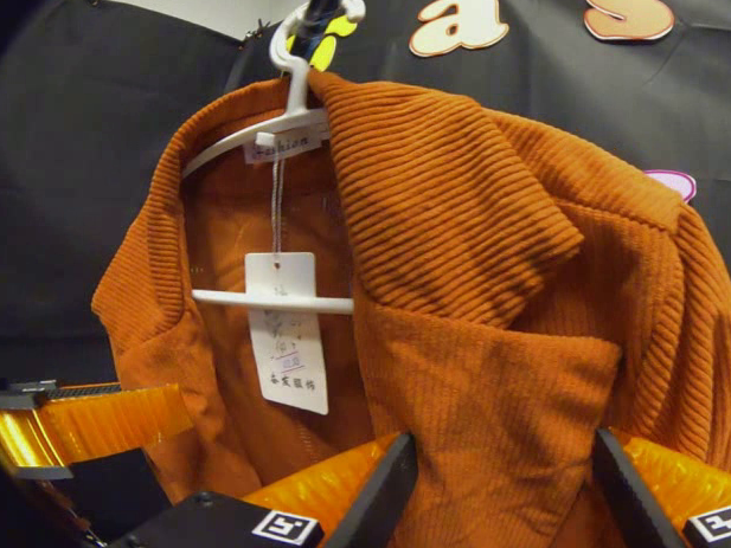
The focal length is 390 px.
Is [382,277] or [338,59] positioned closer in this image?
[382,277]

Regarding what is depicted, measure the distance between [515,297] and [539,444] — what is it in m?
0.063

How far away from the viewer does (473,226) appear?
127mm

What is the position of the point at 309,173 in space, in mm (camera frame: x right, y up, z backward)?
(-30, 55, -182)

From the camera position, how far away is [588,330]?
0.379ft

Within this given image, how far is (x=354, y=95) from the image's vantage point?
0.137 m

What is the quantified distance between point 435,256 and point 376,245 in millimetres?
22

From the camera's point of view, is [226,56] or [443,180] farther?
[226,56]

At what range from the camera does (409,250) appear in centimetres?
13.1

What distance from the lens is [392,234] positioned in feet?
0.431

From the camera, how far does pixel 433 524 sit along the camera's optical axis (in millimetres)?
128

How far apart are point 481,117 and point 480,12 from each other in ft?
2.579

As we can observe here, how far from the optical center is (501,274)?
0.123 meters

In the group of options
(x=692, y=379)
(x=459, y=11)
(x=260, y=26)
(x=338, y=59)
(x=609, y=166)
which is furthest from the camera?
(x=260, y=26)

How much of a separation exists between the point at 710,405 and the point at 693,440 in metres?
0.016

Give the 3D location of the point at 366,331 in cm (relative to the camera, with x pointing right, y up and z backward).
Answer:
(0.0, -2.5, -14.7)

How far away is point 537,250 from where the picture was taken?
0.116 metres

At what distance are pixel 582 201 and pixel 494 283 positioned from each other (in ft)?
0.146

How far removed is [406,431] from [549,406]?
0.185ft

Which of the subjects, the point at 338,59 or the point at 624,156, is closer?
the point at 624,156

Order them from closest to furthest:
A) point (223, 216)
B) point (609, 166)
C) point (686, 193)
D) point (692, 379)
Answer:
1. point (692, 379)
2. point (609, 166)
3. point (223, 216)
4. point (686, 193)

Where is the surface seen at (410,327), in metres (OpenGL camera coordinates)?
(0.015, -0.021, -0.132)

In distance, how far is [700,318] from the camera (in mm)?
85
